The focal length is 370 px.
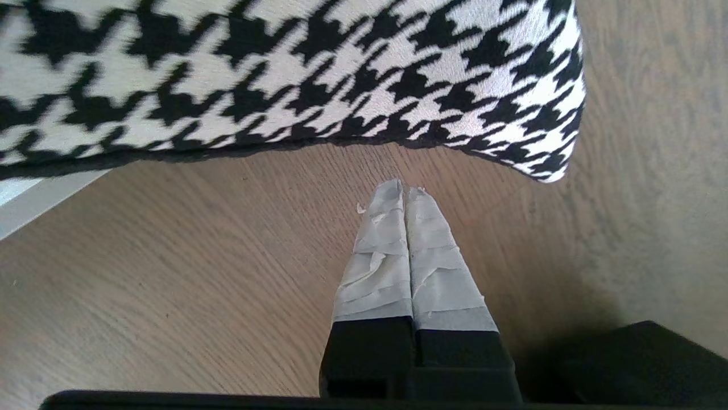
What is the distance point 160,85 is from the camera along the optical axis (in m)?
0.085

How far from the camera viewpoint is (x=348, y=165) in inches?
11.74

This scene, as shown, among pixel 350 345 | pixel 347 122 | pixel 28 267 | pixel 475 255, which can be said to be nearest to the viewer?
pixel 350 345

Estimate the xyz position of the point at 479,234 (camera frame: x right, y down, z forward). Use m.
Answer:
(0.114, 0.025, 0.366)

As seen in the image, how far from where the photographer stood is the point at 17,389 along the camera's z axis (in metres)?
0.264

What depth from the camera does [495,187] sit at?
35.5 centimetres

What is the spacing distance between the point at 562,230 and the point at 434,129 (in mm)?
336

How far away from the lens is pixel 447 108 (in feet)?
0.408

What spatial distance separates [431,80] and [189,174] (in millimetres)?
208

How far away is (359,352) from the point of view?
0.073m

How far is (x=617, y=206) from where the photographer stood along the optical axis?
42.3cm

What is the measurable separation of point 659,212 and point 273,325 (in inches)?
18.61

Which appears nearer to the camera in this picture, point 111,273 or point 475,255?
point 111,273

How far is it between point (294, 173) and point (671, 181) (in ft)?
1.487

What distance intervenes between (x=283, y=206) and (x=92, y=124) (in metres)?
0.204

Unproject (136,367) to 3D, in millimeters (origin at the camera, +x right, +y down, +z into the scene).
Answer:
(-182, 125, 290)

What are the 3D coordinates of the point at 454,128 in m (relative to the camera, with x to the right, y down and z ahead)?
(0.032, -0.029, 0.134)

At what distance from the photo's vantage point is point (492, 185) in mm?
353

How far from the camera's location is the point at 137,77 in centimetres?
8.2

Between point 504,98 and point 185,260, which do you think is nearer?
point 504,98

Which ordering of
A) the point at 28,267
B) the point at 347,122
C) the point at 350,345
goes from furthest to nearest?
the point at 28,267 → the point at 347,122 → the point at 350,345

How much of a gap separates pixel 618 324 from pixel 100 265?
1.938 ft

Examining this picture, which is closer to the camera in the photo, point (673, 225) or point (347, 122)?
point (347, 122)
